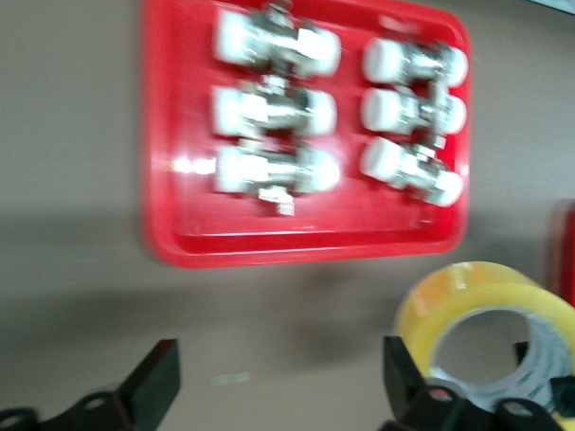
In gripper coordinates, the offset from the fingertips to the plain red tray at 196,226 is 9.2 cm left, 2.9 cm up and 17.9 cm forward.
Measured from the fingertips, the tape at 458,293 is 12.7 cm away.
